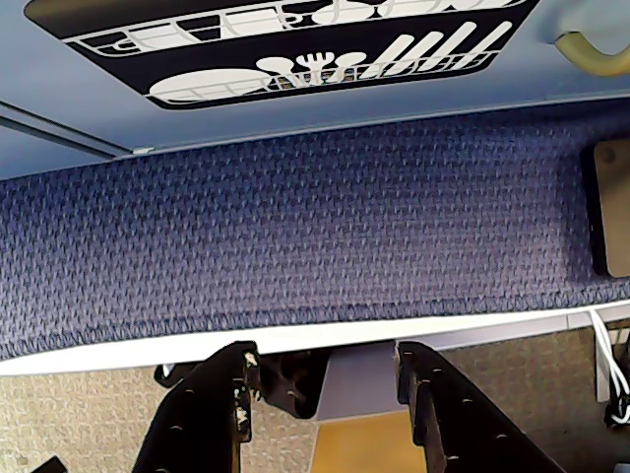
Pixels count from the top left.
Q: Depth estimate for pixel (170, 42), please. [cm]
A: The camera is 18.9 centimeters from pixel (170, 42).
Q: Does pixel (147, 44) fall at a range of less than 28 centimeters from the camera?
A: Yes
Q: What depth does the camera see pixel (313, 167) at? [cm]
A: 34.1 centimeters from the camera.
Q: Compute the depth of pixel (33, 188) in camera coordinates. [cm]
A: Pixel (33, 188) sits about 34.0 centimeters away.
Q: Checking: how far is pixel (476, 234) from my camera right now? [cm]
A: About 34.7 centimeters.
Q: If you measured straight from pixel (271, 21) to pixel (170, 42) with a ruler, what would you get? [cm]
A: About 3.2 centimeters, straight-line.
